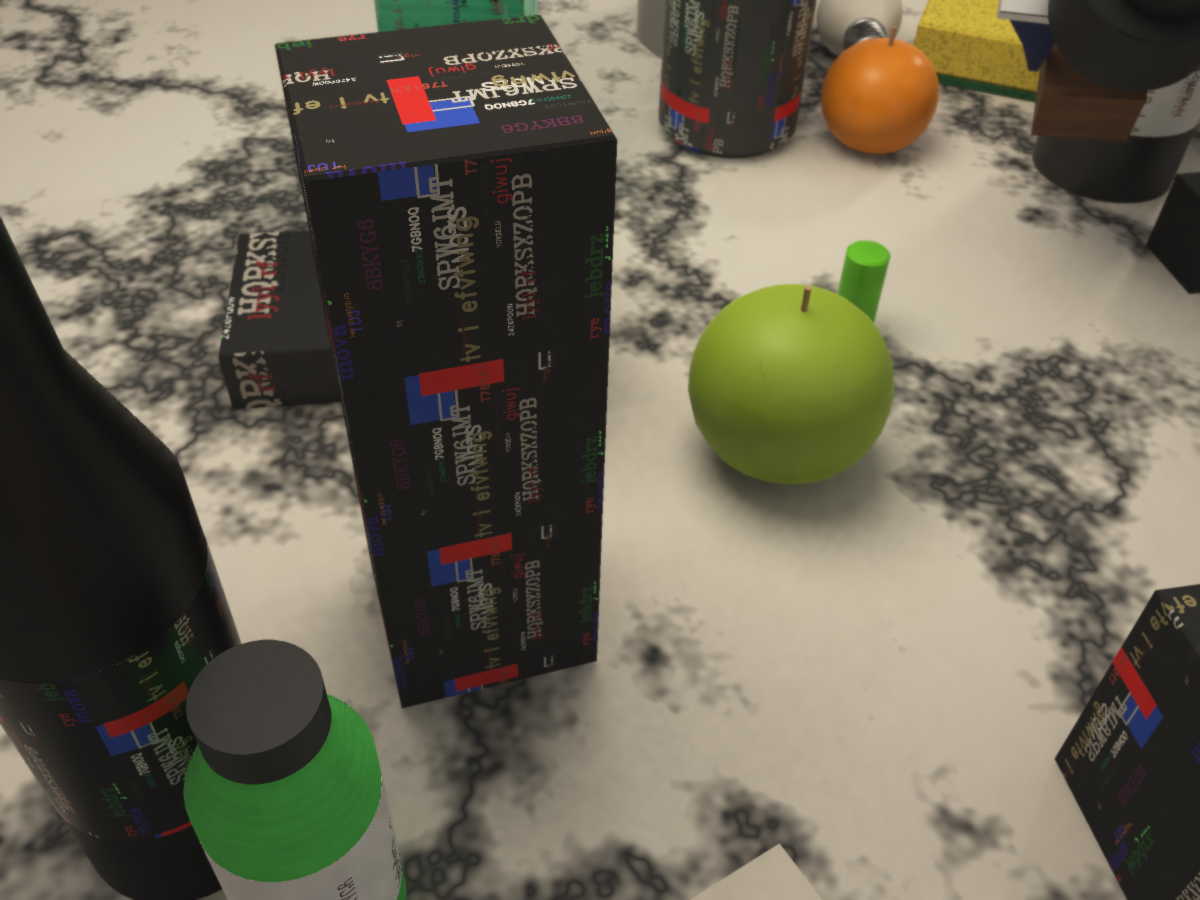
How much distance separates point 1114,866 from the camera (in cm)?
34.2

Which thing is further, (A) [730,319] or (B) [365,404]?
(A) [730,319]

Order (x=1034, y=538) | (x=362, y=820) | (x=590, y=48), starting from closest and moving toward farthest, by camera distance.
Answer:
(x=362, y=820) < (x=1034, y=538) < (x=590, y=48)

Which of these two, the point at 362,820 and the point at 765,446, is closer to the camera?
the point at 362,820

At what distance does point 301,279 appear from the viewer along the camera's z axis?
49.4cm

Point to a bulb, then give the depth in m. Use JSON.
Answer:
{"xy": [856, 21], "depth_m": 0.678}

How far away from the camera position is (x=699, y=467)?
46.1cm

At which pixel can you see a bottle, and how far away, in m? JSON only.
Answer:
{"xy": [286, 782], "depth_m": 0.256}

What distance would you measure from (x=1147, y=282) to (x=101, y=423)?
0.502 m

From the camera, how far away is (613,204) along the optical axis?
0.861 ft

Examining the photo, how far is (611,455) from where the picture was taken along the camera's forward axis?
465 mm

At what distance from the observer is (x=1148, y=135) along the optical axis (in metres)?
0.582

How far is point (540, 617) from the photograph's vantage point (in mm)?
365

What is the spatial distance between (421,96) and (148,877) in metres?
0.226

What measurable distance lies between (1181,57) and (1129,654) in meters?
0.252

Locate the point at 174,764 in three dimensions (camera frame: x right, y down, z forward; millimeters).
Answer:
(-107, 79, 285)

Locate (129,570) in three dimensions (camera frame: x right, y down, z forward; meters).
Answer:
(-0.100, 0.026, 0.241)

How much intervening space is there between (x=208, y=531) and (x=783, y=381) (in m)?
0.224

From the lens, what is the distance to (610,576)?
16.54 inches
